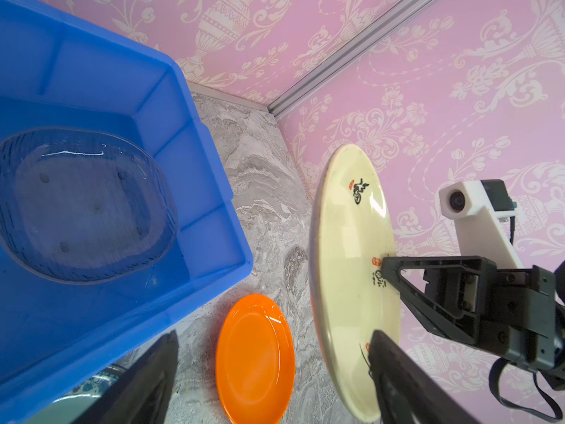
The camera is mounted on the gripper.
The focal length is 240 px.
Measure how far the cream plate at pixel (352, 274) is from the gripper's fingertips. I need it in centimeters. 9.3
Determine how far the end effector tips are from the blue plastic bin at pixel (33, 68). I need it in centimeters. 28.4
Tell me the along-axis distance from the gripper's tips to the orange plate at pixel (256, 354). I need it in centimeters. 14.9
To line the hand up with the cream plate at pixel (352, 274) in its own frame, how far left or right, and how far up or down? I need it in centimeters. 5.6 right, 2.8 down
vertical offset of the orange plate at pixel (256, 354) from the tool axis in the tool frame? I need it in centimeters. 23.4 down
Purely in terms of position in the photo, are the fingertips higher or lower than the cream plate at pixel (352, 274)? lower
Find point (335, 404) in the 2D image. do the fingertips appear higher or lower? higher
